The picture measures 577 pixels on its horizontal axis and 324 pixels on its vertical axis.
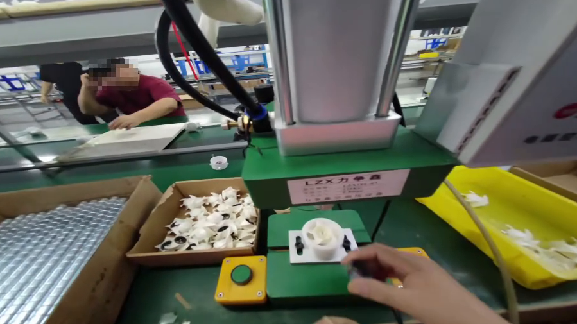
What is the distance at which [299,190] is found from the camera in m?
0.125

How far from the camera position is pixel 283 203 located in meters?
0.134

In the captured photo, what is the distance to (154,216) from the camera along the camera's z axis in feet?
1.297

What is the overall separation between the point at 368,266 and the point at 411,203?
0.295 m

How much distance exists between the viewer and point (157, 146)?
0.804 meters

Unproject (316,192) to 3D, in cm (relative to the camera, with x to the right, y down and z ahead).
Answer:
(1.7, 2.5, 12.8)

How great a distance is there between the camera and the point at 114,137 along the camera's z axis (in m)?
0.864

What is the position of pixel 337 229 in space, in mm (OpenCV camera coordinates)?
(68, 127, 301)

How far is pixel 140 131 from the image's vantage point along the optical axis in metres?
0.909

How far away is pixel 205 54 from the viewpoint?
0.275 feet

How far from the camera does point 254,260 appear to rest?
0.324 m

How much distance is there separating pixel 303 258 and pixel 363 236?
110 millimetres

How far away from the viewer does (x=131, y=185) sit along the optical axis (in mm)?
463

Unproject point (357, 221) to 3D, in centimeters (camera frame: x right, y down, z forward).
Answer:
(11.9, 13.7, 37.1)
